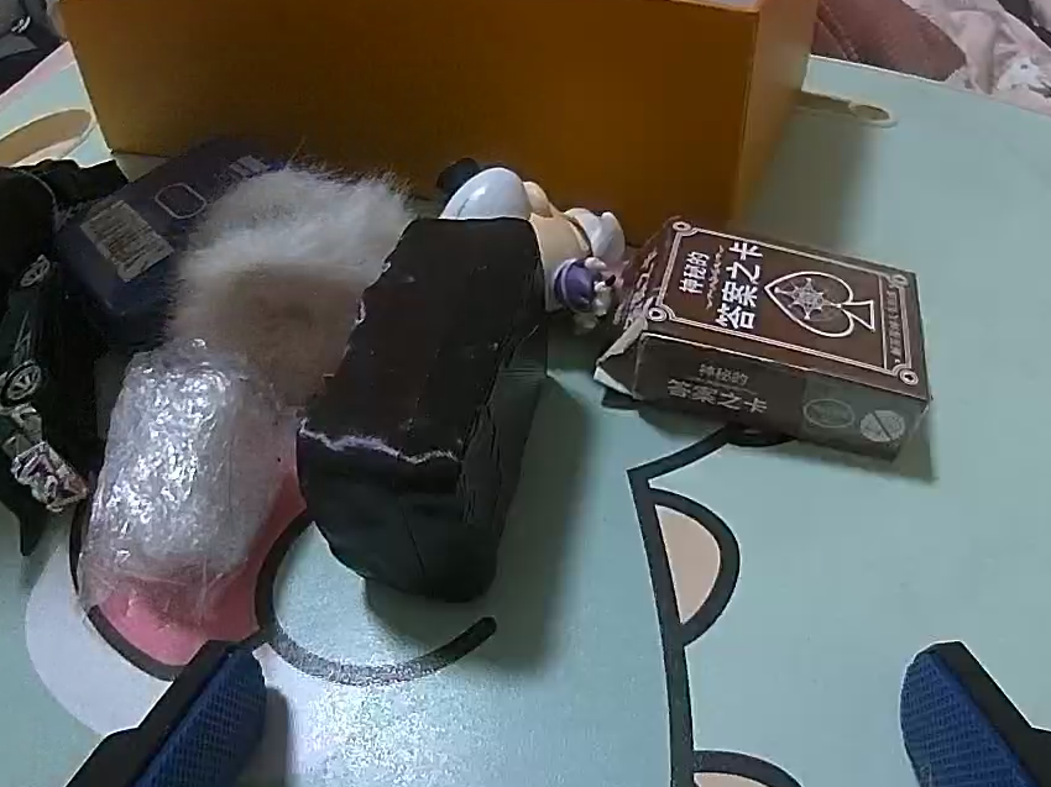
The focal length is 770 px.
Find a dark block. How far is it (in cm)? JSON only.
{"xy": [408, 451], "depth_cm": 9.6}
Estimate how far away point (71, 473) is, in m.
0.122
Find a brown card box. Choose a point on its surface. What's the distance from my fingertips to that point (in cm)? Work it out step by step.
Where the fingertips would meet: at (582, 642), depth ≈ 12.9 cm
Brown card box: at (765, 335), depth ≈ 13.4 cm
Ahead = object depth - fingertip depth = 13.4 - 12.9 = 0.5 cm
Right of the fingertips ≈ 3.3 cm
Down from the fingertips ≈ -5.4 cm
Total distance = √(ahead² + right² + down²) = √(0.5² + 3.3² + (-5.4)²) = 6.3 cm
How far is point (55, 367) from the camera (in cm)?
12.8
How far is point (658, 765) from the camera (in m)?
0.104
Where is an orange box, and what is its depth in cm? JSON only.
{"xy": [600, 45], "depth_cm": 14.3}
